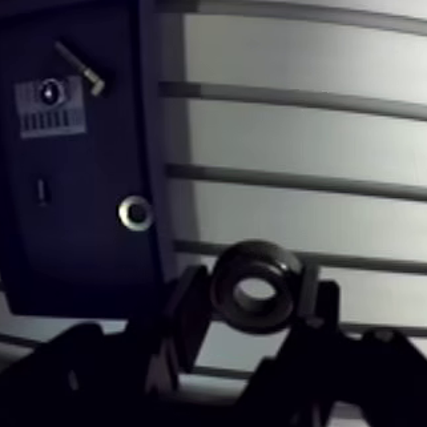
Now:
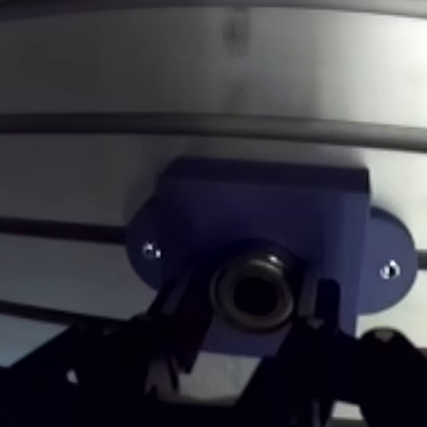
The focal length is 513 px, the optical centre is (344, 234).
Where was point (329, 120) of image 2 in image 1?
out of view
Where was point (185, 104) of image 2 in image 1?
out of view
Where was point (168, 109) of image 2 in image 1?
out of view
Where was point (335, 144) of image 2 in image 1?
out of view
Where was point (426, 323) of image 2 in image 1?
out of view
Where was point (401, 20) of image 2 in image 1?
out of view
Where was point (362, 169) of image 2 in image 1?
out of view
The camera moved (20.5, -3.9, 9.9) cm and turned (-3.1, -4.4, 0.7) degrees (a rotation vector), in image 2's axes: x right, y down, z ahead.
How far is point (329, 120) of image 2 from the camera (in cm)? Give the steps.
In image 1: out of view, so can't triangulate
Depth ≈ 18.3 cm
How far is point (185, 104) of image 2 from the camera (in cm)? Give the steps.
In image 1: out of view, so can't triangulate
Depth ≈ 18.0 cm
